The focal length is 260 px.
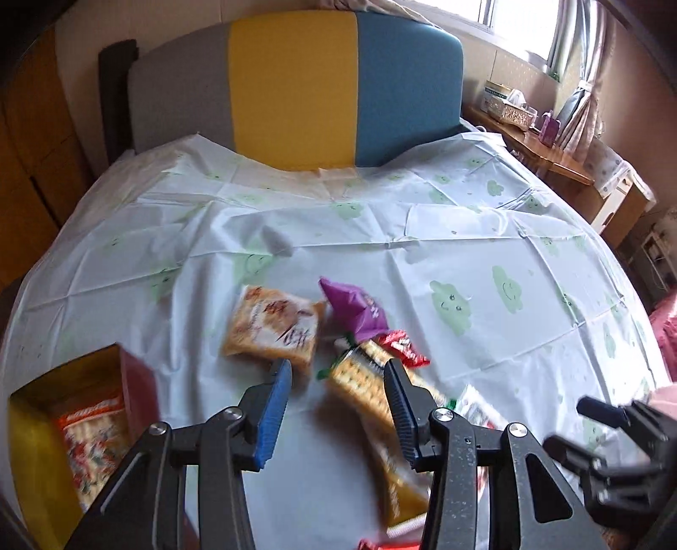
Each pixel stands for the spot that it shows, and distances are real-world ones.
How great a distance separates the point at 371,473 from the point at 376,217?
28.6cm

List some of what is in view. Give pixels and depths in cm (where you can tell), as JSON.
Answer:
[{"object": "snack bag", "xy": [93, 440]}, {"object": "window", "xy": [520, 21]}, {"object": "cracker pack", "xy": [363, 380], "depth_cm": 18.0}, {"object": "tissue box", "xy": [512, 108], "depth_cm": 64.8}, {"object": "purple packet", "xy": [355, 308], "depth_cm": 20.5}, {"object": "small red candy", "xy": [402, 345], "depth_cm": 21.5}]

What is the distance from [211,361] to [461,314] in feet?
0.806

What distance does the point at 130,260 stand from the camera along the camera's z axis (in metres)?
0.270

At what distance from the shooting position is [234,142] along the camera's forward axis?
64.2 centimetres

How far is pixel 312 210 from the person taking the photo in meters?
0.326

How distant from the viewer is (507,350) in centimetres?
22.9

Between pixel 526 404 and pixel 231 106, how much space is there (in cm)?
90.0

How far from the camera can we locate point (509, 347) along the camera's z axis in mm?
230

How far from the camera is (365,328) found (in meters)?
0.203

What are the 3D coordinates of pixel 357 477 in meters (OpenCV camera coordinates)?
(0.016, 0.137, 0.160)

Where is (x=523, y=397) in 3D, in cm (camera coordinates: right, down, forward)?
(19.0, 10.4, 19.8)

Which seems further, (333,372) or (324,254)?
(324,254)

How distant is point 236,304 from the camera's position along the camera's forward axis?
231 mm

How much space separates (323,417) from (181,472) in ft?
0.445

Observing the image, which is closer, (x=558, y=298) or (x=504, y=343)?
(x=504, y=343)

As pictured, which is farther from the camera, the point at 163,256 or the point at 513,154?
the point at 513,154

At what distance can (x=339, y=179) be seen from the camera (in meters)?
0.689
